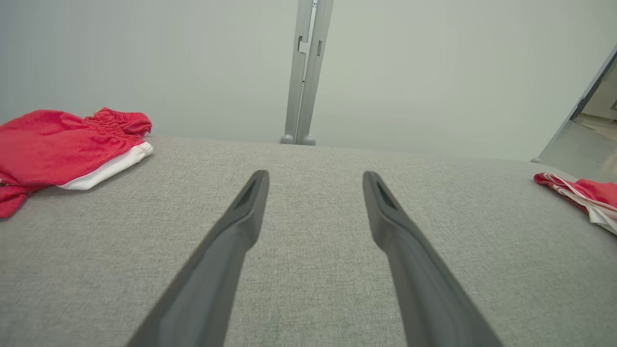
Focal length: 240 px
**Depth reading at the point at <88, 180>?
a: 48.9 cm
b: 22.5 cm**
b: 22.5 cm

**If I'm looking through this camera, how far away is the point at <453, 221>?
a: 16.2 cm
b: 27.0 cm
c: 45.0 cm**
b: 27.0 cm

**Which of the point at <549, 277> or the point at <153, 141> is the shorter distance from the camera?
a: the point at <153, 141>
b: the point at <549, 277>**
b: the point at <549, 277>

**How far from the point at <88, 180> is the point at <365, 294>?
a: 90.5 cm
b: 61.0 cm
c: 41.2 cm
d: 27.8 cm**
d: 27.8 cm

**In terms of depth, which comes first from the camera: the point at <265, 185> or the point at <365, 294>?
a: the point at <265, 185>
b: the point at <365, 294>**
a: the point at <265, 185>

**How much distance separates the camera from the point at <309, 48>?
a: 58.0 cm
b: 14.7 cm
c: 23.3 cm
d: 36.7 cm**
a: 58.0 cm

